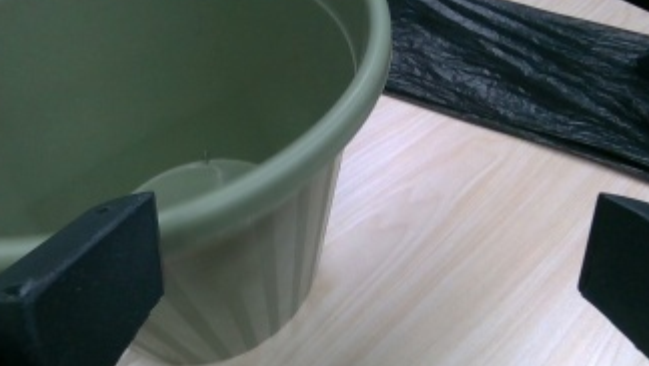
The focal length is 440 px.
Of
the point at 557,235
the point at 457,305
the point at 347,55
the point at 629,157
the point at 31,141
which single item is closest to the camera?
the point at 347,55

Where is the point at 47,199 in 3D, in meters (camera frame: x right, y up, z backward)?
(-0.176, -0.010, -0.277)

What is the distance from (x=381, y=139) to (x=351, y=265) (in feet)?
0.424

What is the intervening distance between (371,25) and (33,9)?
20.5 centimetres

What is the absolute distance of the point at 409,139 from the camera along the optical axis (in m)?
0.396

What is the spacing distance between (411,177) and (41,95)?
10.75 inches

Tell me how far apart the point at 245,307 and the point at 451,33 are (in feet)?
1.321

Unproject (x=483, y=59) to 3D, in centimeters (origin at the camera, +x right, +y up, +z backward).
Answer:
(17.1, 13.3, -46.1)

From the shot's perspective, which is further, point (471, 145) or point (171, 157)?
point (471, 145)

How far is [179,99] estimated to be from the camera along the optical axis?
0.319 meters

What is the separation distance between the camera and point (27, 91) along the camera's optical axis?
0.860 feet

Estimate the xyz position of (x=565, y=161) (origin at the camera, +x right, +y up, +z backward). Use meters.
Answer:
(0.215, 0.020, -0.381)

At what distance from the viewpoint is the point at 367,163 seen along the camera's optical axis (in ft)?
1.246

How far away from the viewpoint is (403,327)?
29.4 cm

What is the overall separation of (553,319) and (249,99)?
26.3cm

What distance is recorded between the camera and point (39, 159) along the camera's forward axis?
0.896 ft

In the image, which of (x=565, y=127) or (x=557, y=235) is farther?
(x=565, y=127)

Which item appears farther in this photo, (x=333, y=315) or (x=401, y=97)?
(x=401, y=97)

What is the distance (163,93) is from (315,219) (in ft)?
0.581

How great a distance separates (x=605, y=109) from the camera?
1.366 feet

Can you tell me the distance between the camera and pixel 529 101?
42.3 centimetres

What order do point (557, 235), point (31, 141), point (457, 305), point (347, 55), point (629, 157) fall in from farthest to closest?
point (629, 157), point (557, 235), point (457, 305), point (31, 141), point (347, 55)

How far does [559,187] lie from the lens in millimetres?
364
